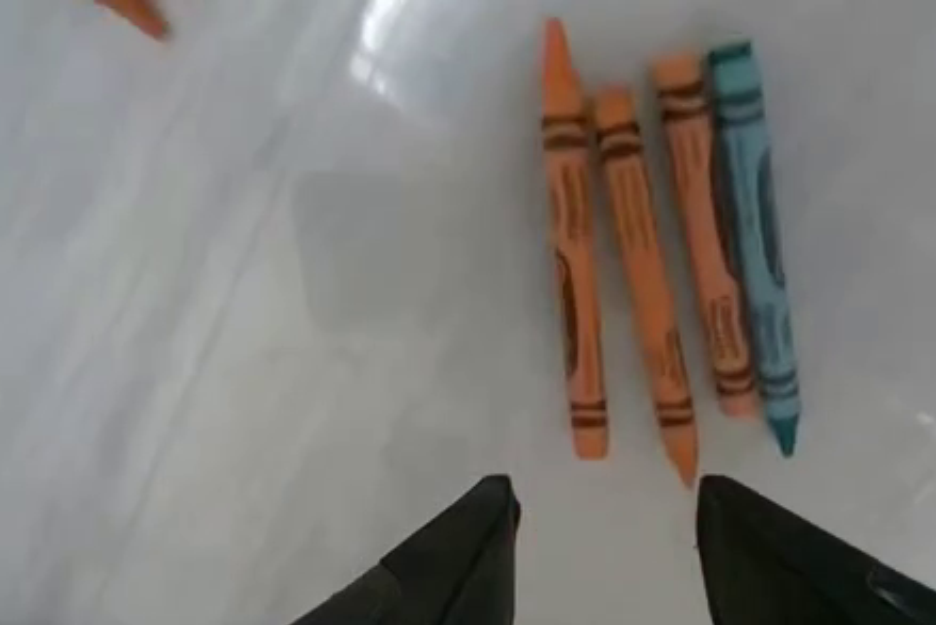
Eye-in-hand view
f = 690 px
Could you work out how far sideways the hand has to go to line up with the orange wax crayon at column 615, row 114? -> 3 mm right
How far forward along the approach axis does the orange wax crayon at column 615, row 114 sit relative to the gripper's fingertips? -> 41 mm
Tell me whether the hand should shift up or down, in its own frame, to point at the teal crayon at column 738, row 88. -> up
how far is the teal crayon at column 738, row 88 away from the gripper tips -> 81 mm
